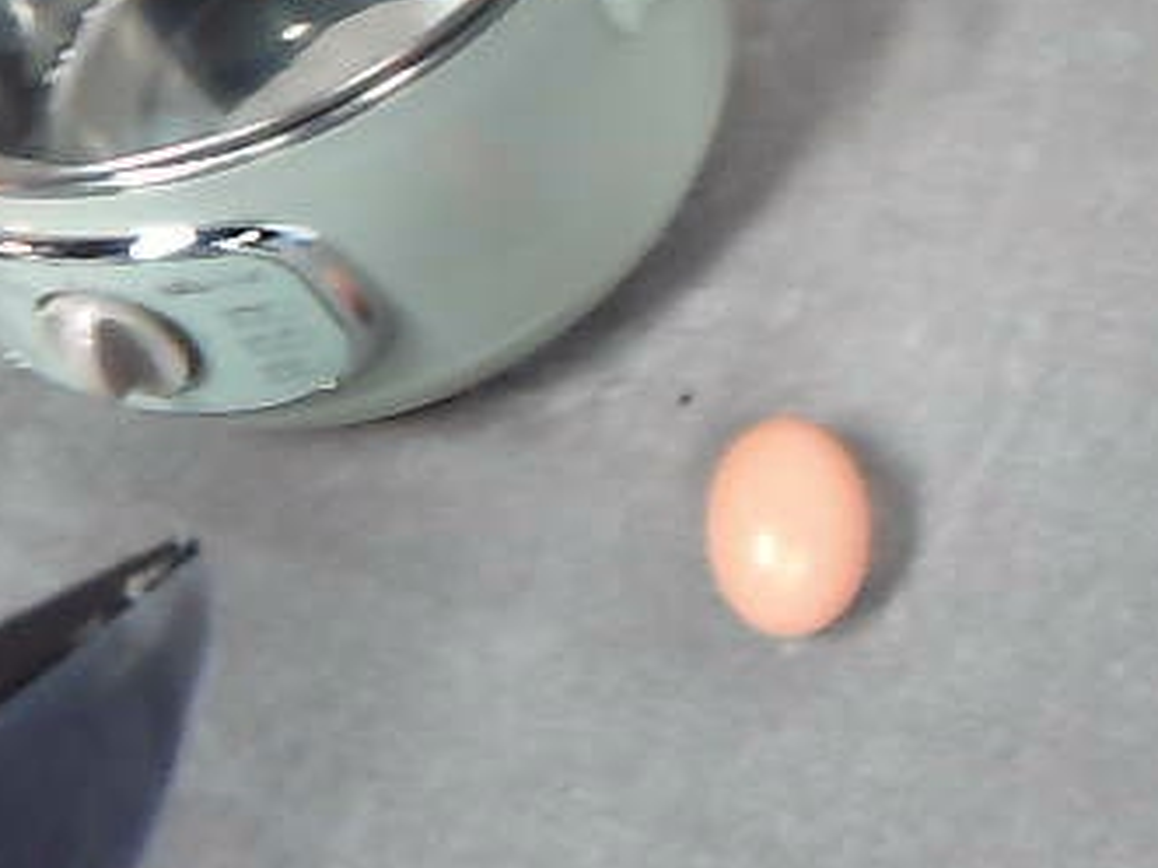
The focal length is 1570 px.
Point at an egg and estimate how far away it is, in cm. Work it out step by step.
Position in the image: (795, 526)
Endpoints: (790, 418), (790, 638)
Size in pixels = 638 − 418 = 220 px
True size ≈ 5.7 cm
Distance from the camera = focal length × true size / size in pixels = 1570 × 5.7 / 220 = 40.7 cm
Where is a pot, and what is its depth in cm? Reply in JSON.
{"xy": [442, 232], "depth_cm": 40.4}
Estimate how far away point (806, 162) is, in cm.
50.7
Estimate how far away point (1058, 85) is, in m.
0.505
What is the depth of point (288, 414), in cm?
43.8
